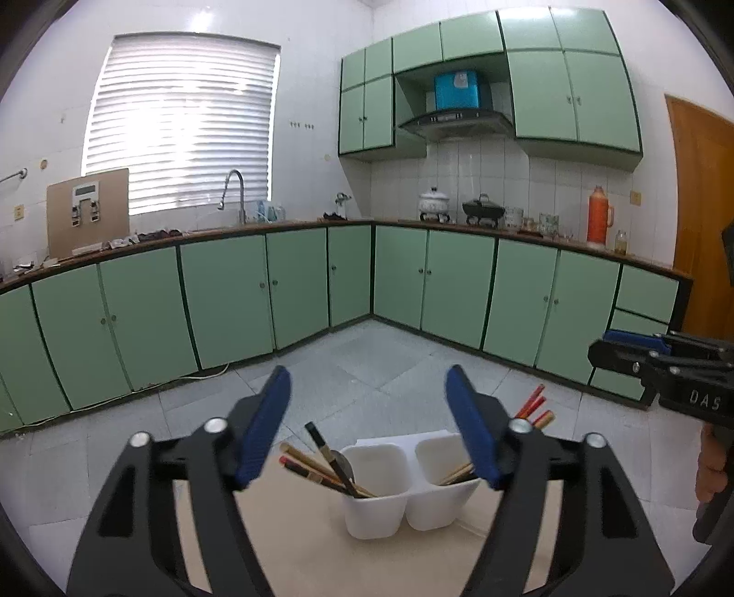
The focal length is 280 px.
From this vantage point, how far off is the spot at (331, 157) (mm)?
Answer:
Roughly 2257mm
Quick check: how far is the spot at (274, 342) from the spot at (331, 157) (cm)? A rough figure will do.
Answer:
Roughly 166cm
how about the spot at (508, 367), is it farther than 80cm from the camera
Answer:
Yes
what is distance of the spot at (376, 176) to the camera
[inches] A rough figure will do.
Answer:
Roughly 103in
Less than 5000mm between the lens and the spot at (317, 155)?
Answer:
Yes
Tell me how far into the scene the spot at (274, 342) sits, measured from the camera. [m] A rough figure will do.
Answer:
Roughly 1.62m
